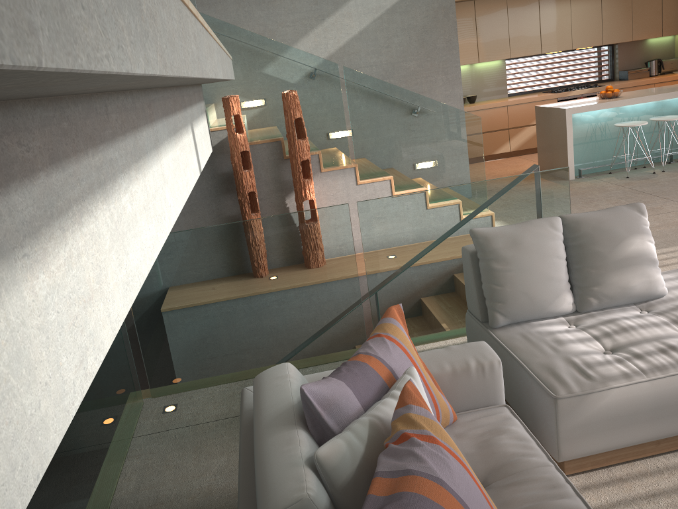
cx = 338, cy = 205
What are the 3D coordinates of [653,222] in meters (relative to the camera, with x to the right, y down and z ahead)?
(2.88, 0.16, 5.37)

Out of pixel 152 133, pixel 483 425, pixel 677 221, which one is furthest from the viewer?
pixel 677 221

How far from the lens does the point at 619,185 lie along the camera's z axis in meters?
6.80

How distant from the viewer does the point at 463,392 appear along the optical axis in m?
2.27

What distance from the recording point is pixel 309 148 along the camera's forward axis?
205 inches

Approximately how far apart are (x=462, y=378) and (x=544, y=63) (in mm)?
8781

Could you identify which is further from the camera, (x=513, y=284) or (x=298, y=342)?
(x=298, y=342)

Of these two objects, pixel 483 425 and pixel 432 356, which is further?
pixel 432 356

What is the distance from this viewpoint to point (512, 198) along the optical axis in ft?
11.7

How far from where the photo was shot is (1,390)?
825 mm

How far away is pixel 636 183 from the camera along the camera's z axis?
22.2 feet

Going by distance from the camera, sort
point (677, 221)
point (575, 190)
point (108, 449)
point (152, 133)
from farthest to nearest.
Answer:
point (575, 190), point (677, 221), point (108, 449), point (152, 133)

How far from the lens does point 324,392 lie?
67.7 inches

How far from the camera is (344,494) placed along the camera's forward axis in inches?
59.4

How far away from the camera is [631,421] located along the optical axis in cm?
234

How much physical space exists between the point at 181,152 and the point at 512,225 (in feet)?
5.75

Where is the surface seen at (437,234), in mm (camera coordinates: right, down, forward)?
(600, 175, 3545)

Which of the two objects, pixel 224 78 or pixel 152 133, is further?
pixel 224 78

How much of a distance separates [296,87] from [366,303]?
2040mm

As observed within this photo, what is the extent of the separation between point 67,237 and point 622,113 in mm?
7626

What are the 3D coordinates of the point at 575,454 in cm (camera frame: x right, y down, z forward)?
(95, 99, 234)

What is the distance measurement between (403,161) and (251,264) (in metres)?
2.59

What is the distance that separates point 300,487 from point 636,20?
33.0ft
